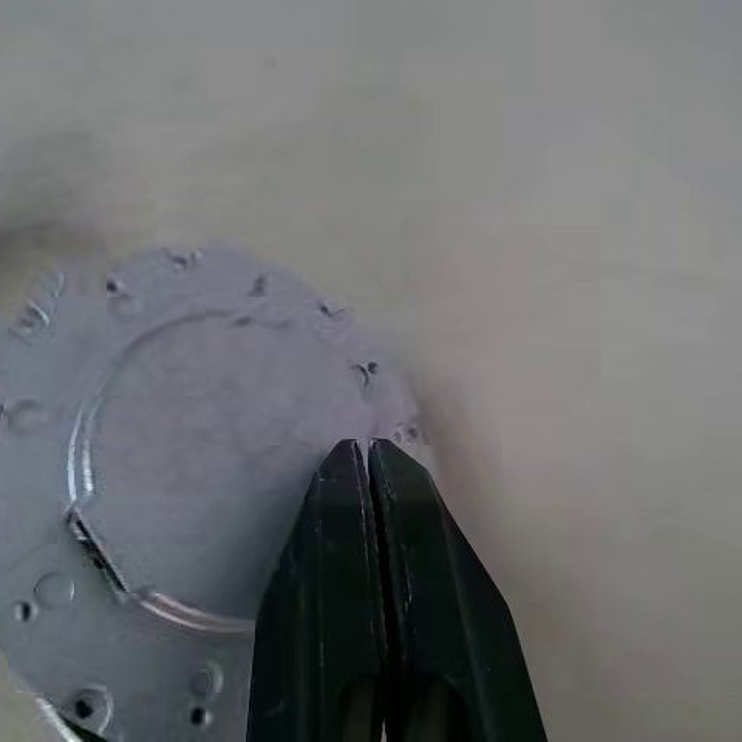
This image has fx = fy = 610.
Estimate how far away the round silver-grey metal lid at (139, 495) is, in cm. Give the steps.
Real size ≈ 8.0 cm
Opposite edges: (31, 688), (269, 265)
Size in the image = √((269 − 31)² + (688 − 265)²) = 485 px
Depth = focal length × real size / size in the image = 610 × 8.0 / 485 = 10.1 cm
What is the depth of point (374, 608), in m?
0.064
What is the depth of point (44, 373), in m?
0.100
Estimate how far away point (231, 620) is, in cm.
8.8
